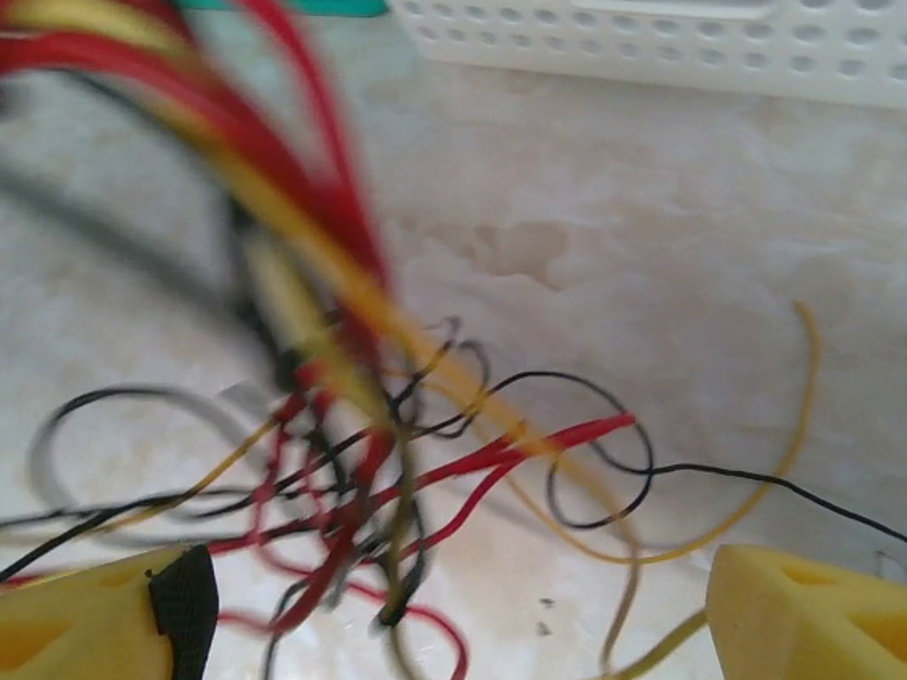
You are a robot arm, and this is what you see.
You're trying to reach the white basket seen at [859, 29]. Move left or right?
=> right
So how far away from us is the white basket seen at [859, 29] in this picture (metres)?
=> 0.186
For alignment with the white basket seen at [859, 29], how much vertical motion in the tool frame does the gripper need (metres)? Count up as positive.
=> 0.075
